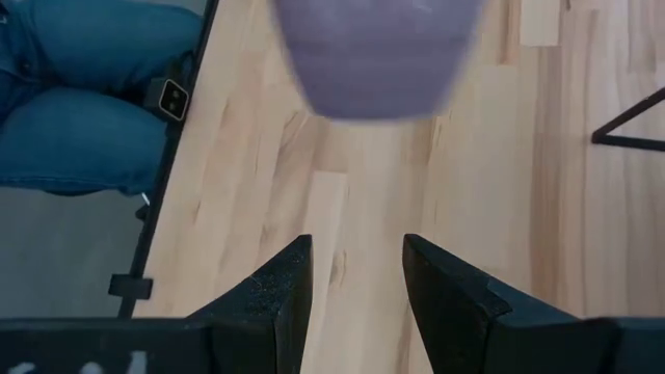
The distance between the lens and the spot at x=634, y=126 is 14.0in.
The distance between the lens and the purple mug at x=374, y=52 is 4.6in.
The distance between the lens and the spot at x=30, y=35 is 26.0in.
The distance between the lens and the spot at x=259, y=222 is 16.3in.
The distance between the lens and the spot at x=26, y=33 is 25.8in.
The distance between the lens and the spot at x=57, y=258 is 55.3in.
